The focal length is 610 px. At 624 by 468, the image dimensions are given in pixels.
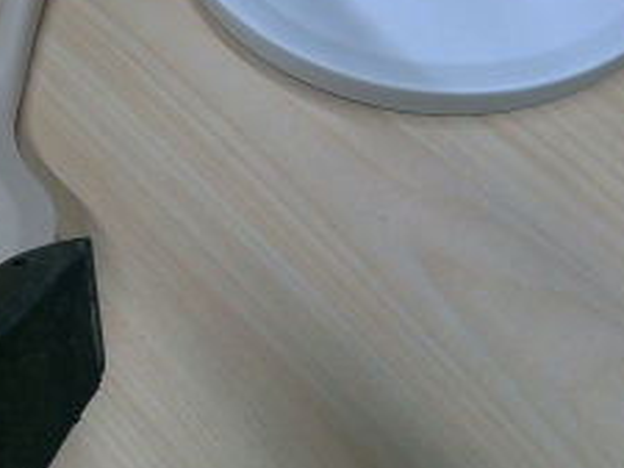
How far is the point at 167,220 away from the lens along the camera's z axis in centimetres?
19.1

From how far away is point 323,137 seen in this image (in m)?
0.200

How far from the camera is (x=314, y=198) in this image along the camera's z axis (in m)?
0.193

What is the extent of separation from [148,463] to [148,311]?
0.043m

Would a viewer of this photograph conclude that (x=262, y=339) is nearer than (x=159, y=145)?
Yes

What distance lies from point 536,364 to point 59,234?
0.493ft

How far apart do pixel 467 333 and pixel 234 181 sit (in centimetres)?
8.6

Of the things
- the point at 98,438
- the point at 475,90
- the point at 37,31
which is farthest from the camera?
the point at 37,31

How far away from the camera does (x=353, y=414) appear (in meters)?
0.171

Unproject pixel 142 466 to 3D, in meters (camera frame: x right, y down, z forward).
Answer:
(-0.046, 0.064, 0.167)

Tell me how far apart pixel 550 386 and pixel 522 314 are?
2.2cm

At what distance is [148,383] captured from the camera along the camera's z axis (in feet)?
0.572

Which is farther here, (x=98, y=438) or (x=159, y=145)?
(x=159, y=145)

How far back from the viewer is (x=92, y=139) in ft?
0.656

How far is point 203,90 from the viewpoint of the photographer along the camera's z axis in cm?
20.6

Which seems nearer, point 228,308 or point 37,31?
point 228,308

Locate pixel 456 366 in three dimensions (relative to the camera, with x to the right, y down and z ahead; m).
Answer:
(0.042, 0.039, 0.175)

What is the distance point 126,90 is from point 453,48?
11.2 cm

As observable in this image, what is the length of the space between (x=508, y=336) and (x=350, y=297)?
48 millimetres

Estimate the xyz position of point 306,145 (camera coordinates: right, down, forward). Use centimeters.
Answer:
(-0.2, -2.9, 19.9)

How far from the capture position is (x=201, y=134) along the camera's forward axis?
20.1 cm

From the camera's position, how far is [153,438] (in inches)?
6.67

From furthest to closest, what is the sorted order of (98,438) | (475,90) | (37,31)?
(37,31) > (475,90) > (98,438)
